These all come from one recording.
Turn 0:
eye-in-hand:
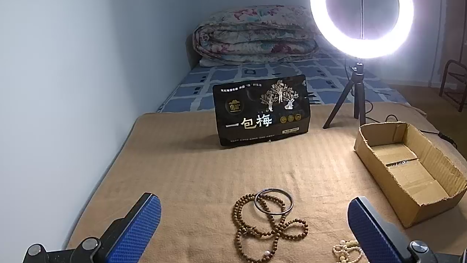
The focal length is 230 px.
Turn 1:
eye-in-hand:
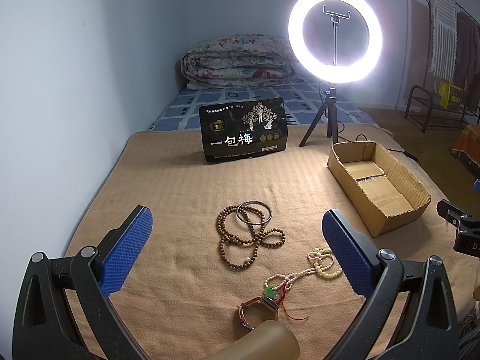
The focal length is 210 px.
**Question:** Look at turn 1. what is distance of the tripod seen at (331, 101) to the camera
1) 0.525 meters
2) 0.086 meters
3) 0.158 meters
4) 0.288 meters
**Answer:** 1) 0.525 meters

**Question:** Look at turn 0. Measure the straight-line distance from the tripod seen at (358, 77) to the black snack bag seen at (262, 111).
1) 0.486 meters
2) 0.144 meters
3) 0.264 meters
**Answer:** 3) 0.264 meters

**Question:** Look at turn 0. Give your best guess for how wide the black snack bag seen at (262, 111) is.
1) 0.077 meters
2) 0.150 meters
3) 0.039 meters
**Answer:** 2) 0.150 meters

